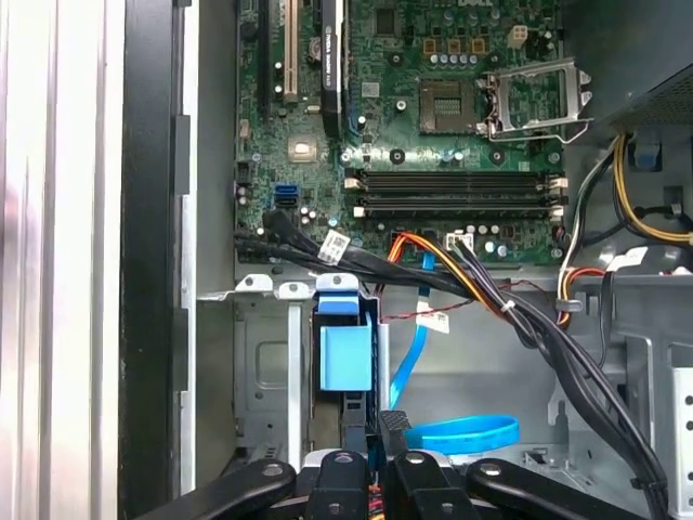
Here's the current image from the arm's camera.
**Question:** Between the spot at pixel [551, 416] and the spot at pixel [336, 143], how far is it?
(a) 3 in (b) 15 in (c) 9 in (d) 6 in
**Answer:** (c)

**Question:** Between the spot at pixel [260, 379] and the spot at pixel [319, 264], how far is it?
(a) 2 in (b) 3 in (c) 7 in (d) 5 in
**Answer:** (d)

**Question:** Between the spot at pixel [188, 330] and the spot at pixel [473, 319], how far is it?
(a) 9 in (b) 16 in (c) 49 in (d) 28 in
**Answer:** (a)

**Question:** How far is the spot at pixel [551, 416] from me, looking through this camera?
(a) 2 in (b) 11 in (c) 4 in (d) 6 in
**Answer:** (b)

